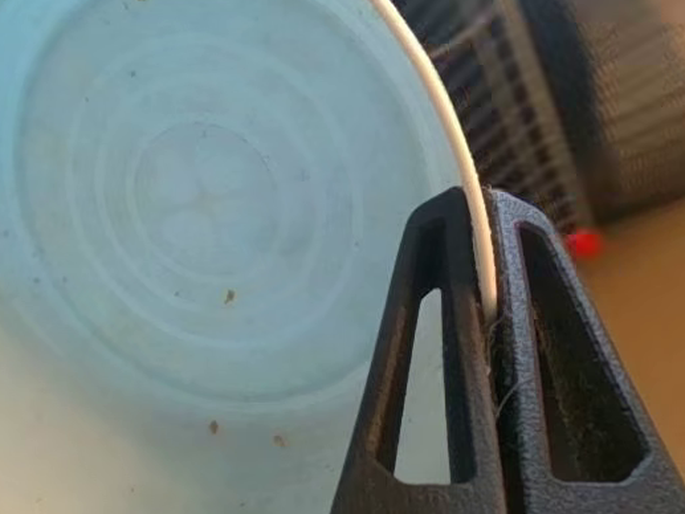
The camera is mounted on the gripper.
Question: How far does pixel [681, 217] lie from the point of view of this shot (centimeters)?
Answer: It's about 112.5 centimeters away.

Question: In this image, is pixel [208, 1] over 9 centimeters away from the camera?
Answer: yes

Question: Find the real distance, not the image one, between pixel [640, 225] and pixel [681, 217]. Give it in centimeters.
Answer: Around 5.7 centimeters, point to point.

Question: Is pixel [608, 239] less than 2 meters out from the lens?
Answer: yes

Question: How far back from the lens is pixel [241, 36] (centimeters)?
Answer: Close to 15.6 centimeters.

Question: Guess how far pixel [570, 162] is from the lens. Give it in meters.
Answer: The camera is 1.051 meters from pixel [570, 162].

